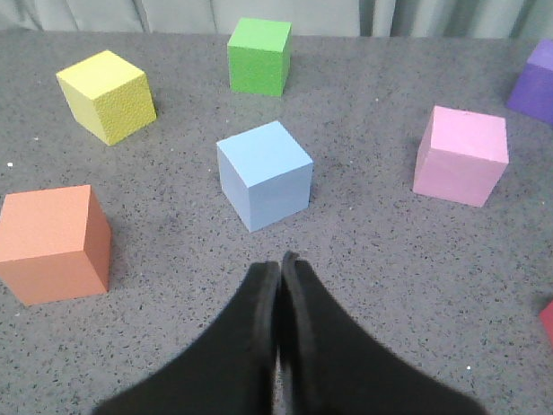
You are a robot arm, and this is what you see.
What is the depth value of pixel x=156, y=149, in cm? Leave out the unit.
44.5
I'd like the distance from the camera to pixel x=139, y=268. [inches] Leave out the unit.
14.2
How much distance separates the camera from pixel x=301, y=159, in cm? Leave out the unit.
35.4
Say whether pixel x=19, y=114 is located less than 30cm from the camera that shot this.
No.
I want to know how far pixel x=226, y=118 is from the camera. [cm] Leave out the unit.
47.6
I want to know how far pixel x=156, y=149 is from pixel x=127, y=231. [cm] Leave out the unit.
10.1
